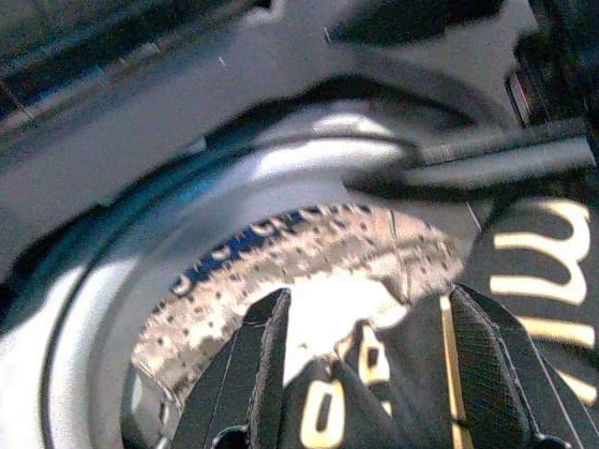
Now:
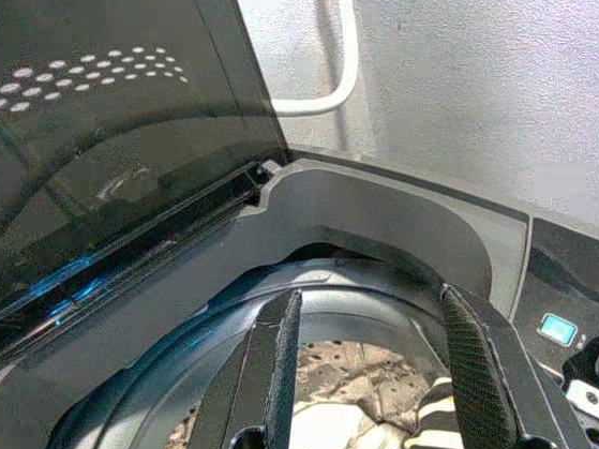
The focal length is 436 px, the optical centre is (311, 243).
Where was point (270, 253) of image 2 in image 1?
[288, 81]
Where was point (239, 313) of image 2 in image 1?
[248, 162]
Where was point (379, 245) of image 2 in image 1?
[429, 80]
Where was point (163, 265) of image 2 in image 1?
[141, 76]
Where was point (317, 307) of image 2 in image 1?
[344, 163]
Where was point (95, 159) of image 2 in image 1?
out of view
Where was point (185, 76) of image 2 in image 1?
out of view
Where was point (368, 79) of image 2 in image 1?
out of view
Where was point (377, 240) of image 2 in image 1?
[427, 71]
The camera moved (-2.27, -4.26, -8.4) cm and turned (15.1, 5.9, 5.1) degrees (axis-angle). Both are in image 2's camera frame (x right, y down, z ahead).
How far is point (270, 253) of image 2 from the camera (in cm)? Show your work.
Same point in image 1: (288, 81)
Lens distortion: small
With the camera's turn undone = (288, 81) rotated by (-15.1, -5.9, -5.1) degrees = (236, 206)
Shift in y = 206 - 253 = -47 px
Pixels from centre = 206 - 243 = -37 px
Depth = (focal length · move down - pixels from centre · move ahead) / shift = (436 · (-4.26) - (-37) · (-8.4)) / (-47) = (-1857.36 - 310.8) / (-47) = -2168.16 / (-47) = 46.1 cm
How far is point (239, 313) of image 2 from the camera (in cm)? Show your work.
Same point in image 1: (248, 162)
Lens distortion: small
With the camera's turn undone = (248, 162) rotated by (-15.1, -5.9, -5.1) degrees = (200, 285)
Shift in x = 200 - 239 = -39 px
Pixels from centre = 200 - 311 = -111 px
Depth = (focal length · move right - pixels from centre · move ahead) / shift = (436 · (-2.27) - (-111) · (-8.4)) / (-39) = (-989.72 - 932.4) / (-39) = -1922.12 / (-39) = 49.3 cm
